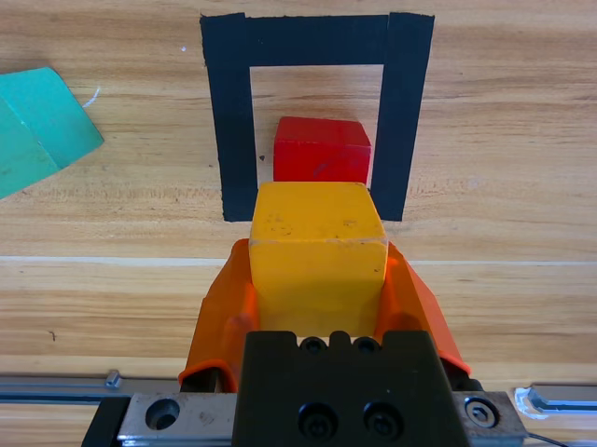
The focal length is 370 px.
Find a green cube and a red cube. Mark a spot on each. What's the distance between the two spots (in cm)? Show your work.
Green cube: at (38, 125), depth ≈ 15.2 cm
Red cube: at (322, 149), depth ≈ 14.8 cm
Gap in the image plane ≈ 11.9 cm
Depth gap = 15.2 - 14.8 = 0.4 cm
Straight-line distance = sqrt(gap in the image plane^2 + depth gap^2) = sqrt(11.9^2 + 0.4^2) = 11.9 cm
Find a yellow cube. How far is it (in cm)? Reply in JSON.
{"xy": [318, 248], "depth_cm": 11.0}
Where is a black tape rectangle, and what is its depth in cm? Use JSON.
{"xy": [237, 139], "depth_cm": 18.7}
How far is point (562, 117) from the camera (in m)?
0.178
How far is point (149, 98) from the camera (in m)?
0.178
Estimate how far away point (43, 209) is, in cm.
21.2
